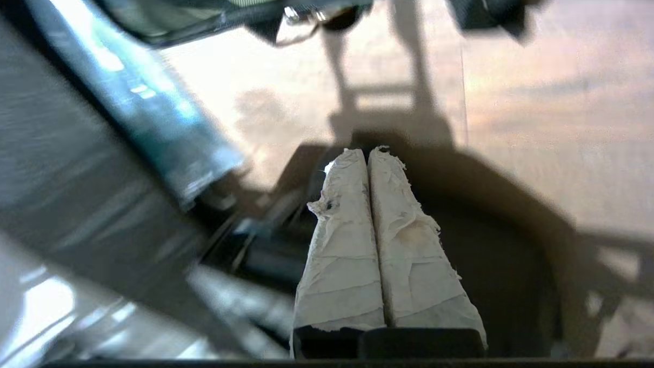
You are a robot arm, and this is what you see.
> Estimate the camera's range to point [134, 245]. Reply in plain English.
It's roughly 64.8cm from the lens.
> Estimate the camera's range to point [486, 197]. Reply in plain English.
It's roughly 47.0cm from the lens.
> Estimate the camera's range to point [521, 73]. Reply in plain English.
It's roughly 32.6cm from the lens.
